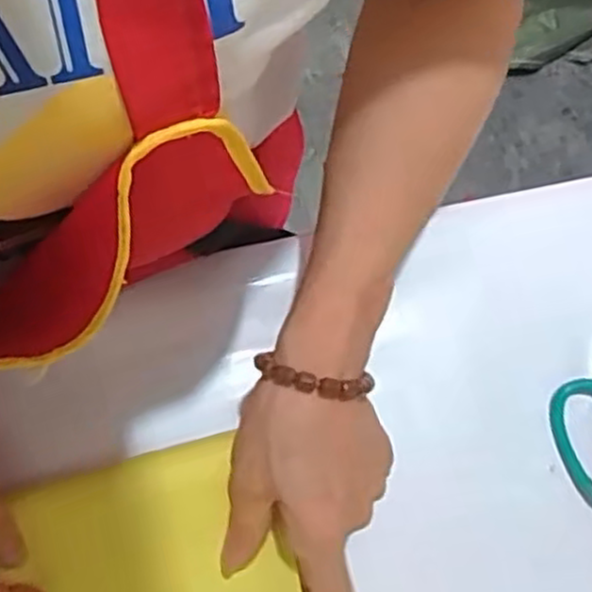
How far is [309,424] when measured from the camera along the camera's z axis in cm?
33.2

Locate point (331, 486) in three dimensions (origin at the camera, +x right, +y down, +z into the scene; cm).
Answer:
(1.3, 8.3, 34.0)

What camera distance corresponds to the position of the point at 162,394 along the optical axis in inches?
15.98

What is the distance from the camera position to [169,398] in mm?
405

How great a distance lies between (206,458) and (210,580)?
5.8cm

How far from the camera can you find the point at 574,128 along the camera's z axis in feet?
4.895

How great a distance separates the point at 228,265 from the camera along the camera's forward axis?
419 millimetres

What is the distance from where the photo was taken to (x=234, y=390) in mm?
408

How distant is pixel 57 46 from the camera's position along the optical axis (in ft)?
0.534

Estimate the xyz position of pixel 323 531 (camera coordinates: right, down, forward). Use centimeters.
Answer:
(0.9, 10.3, 34.1)

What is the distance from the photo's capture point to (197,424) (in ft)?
1.321

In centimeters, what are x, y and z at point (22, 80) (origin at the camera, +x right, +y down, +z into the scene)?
(-6.6, -5.2, 16.4)

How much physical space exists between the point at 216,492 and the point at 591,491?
0.644ft

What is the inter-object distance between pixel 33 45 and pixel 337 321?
0.203 m

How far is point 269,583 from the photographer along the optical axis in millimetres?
373
